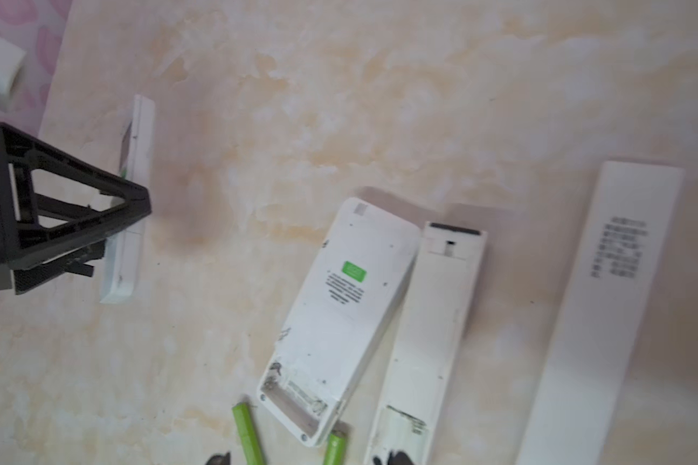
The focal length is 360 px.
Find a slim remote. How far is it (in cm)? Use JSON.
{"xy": [426, 358], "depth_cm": 17.8}
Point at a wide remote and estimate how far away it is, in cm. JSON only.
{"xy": [340, 319], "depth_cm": 21.0}
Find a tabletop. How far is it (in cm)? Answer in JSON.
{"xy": [405, 56], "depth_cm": 23.3}
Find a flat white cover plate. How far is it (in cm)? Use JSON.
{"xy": [595, 337], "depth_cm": 16.2}
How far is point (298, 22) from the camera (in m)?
0.284
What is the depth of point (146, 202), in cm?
23.0
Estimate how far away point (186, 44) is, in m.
0.352
